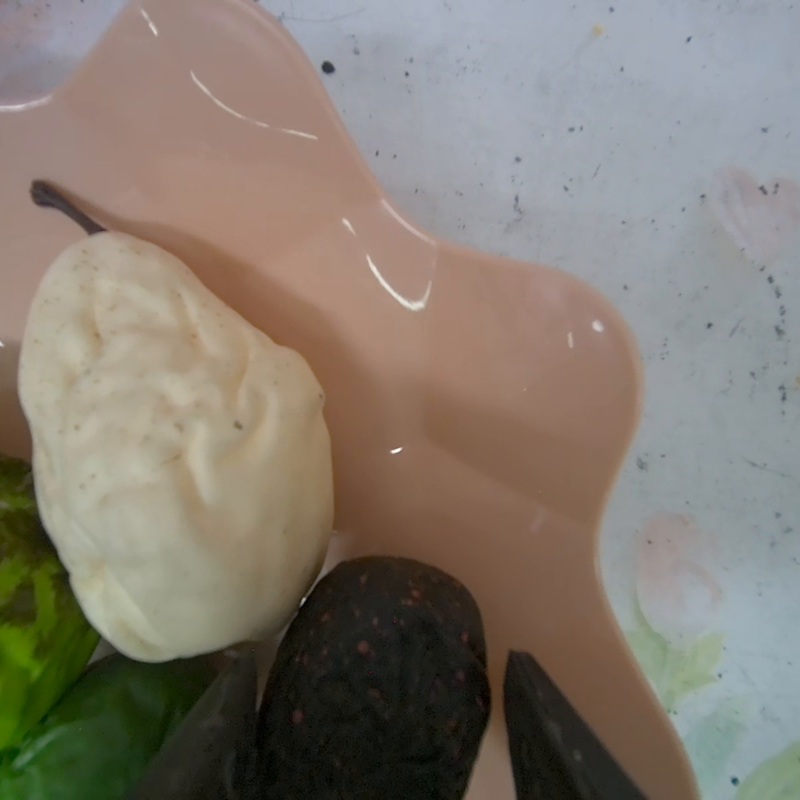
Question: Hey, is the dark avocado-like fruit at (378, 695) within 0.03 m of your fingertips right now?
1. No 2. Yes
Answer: 2.

